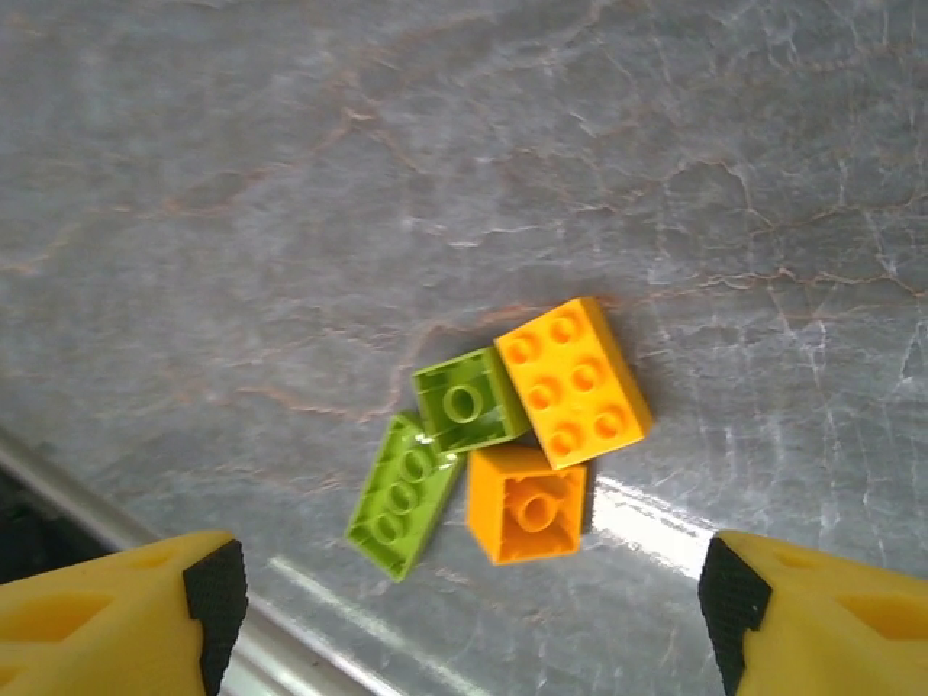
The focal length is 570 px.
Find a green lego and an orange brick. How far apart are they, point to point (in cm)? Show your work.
Green lego: pixel (411, 482), depth ≈ 22.7 cm
Orange brick: pixel (585, 405), depth ≈ 17.8 cm
Difference across the image ≈ 7.0 cm
Depth difference = 22.7 - 17.8 = 4.9 cm
Total distance = √(difference across the image² + depth difference²) = √(7.0² + 4.9²) = 8.5 cm
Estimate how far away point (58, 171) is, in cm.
33.9
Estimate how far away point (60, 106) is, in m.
0.331
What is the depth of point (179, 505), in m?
0.316
